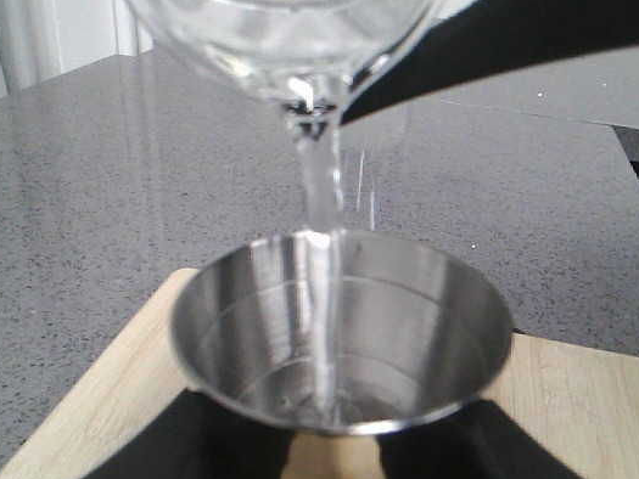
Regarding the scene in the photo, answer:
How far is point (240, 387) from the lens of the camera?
104 millimetres

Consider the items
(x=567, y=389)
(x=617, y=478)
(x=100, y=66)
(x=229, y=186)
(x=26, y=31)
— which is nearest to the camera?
(x=617, y=478)

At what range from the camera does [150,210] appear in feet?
1.446

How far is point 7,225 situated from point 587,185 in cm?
46.8

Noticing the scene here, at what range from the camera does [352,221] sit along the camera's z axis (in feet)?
1.464

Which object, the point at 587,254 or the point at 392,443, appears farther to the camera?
the point at 587,254

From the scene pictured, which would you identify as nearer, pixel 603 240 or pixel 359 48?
pixel 359 48

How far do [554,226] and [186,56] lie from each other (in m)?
0.425

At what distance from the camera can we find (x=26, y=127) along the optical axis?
0.562 meters

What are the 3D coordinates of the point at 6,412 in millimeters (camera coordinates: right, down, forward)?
(-137, 76, 272)

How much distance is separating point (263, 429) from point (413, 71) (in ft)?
0.187

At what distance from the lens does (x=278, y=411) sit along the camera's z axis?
10.8 cm

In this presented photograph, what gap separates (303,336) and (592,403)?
212 mm

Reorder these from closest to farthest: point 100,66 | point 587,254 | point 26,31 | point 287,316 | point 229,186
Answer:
point 287,316
point 587,254
point 229,186
point 26,31
point 100,66

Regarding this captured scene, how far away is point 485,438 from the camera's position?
82mm

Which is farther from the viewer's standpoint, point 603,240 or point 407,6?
point 603,240

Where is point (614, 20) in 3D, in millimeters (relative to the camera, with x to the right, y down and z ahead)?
(39, -29, 79)

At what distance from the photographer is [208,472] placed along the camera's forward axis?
0.083 m

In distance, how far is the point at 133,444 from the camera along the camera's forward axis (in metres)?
0.080

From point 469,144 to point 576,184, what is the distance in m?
0.116

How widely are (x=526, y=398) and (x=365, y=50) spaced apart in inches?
8.84

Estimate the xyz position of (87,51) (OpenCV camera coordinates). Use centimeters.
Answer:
(-29.1, -23.6, 75.6)

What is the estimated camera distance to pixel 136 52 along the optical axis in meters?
0.825
